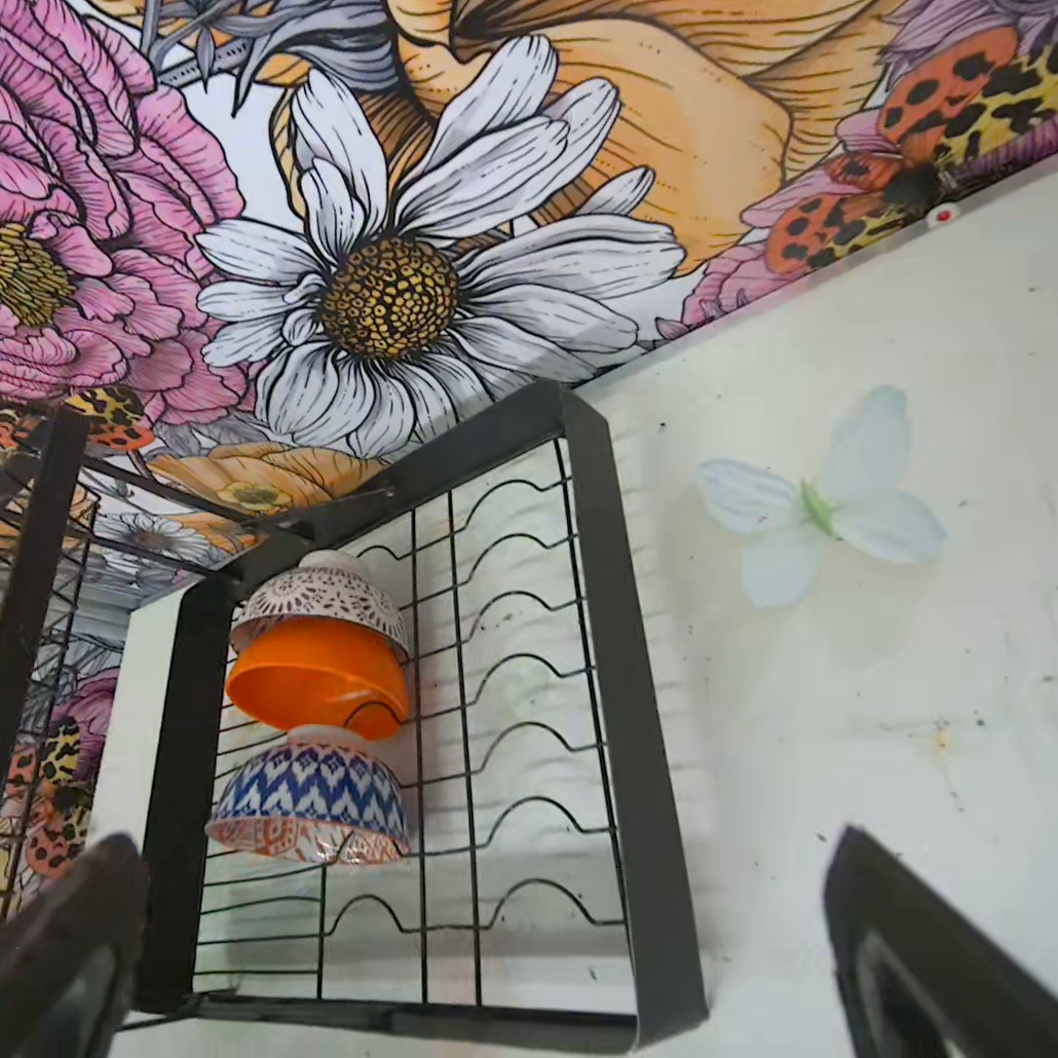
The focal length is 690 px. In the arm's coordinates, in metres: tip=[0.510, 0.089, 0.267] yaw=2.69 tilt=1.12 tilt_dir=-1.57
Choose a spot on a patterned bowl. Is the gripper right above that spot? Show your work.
Patterned bowl: at (312, 803)
Spot straight below the gripper: (913, 863)
Gap right in the picture ≈ -0.250 m
Gap up in the picture ≈ 0.028 m
Picture right, in the arm's axes = (cos(yaw), sin(yaw)) = (cos(2.69), sin(2.69)) = (-0.900, 0.436)
Picture up, in the arm's axes = (-sin(yaw), cos(yaw)) = (-0.436, -0.900)
Move = gap right × picture right + gap up × picture up = -0.250 × (-0.900, 0.436) + 0.028 × (-0.436, -0.900) = (0.213, -0.134) m
New position = tip + move = (0.510, 0.089) + (0.213, -0.134) = (0.723, -0.045) m
Distance to move = √(0.213² + (-0.134)²) = 0.252 m
Lined up (within 0.02 m)? 0.252 ≥ 0.02, so no
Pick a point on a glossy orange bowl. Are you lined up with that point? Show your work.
Glossy orange bowl: at (278, 687)
Spot straight below the gripper: (913, 863)
Gap right in the picture ≈ -0.332 m
Gap up in the picture ≈ 0.098 m
Picture right, in the arm's axes = (cos(yaw), sin(yaw)) = (cos(2.69), sin(2.69)) = (-0.900, 0.436)
Picture up, in the arm's axes = (-sin(yaw), cos(yaw)) = (-0.436, -0.900)
Move = gap right × picture right + gap up × picture up = -0.332 × (-0.900, 0.436) + 0.098 × (-0.436, -0.900) = (0.256, -0.233) m
New position = tip + move = (0.510, 0.089) + (0.256, -0.233) = (0.766, -0.144) m
Distance to move = √(0.256² + (-0.233)²) = 0.346 m
Lined up (within 0.02 m)? 0.346 ≥ 0.02, so no
